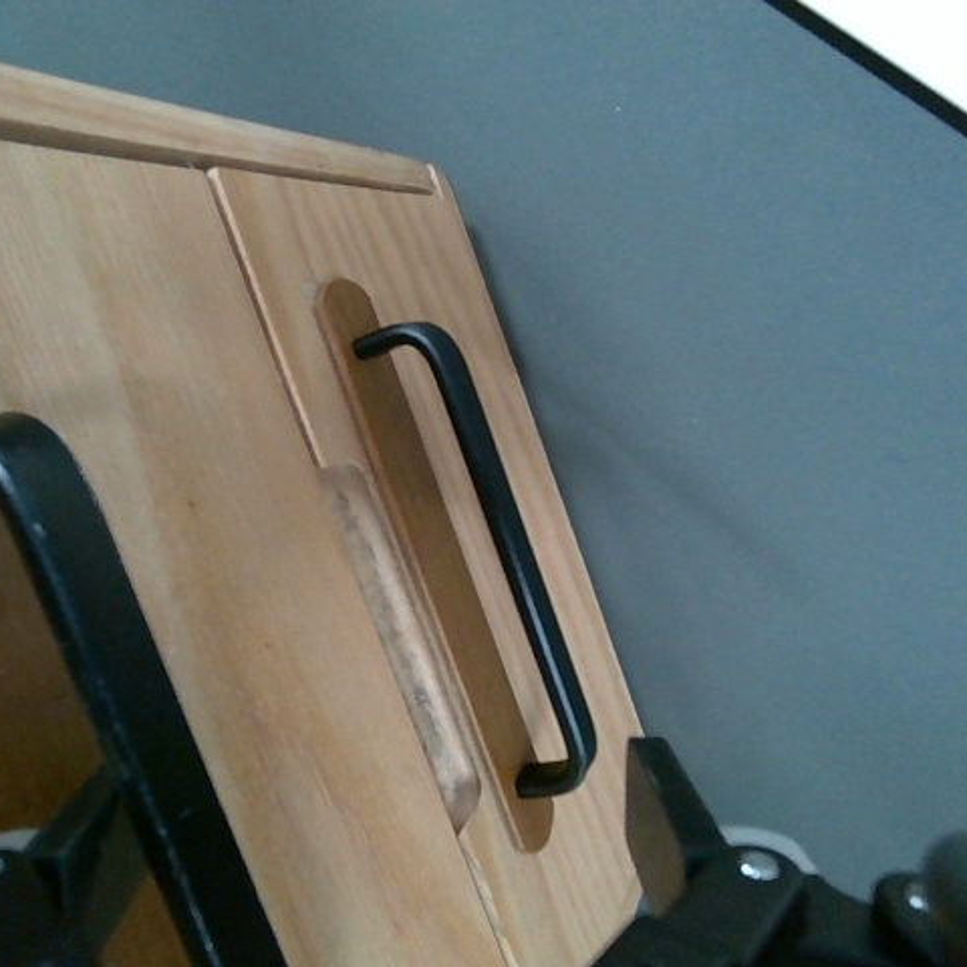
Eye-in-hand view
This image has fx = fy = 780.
Relative to the gripper, where exactly is the black handle located at <538, 776>: left/right, above/below, ahead/behind?

right by 0.044 m / down by 0.061 m / forward by 0.104 m

